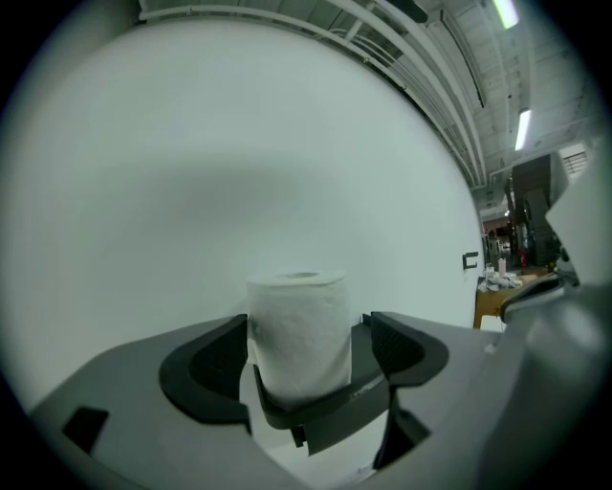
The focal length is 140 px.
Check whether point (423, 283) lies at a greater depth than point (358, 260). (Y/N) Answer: Y
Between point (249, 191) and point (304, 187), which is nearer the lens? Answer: point (249, 191)
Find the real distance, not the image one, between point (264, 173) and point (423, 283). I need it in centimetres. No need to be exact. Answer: 43
